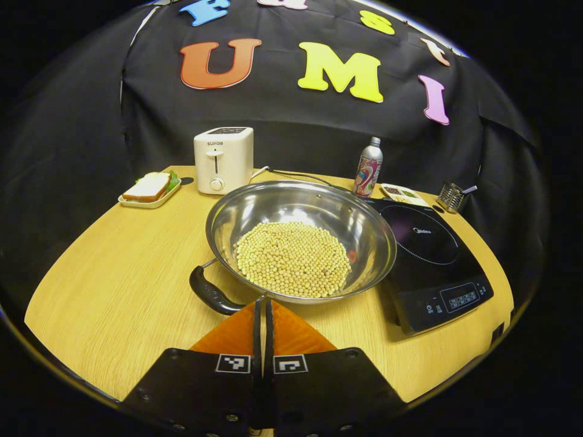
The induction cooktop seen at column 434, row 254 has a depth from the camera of 27.2 cm.
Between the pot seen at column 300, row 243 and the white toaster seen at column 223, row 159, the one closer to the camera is the pot.
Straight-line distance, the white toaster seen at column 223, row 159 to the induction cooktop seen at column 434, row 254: 45.9 cm.
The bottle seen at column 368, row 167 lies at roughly 46.0 cm from the camera.
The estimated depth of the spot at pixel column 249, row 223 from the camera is 32.3 cm.
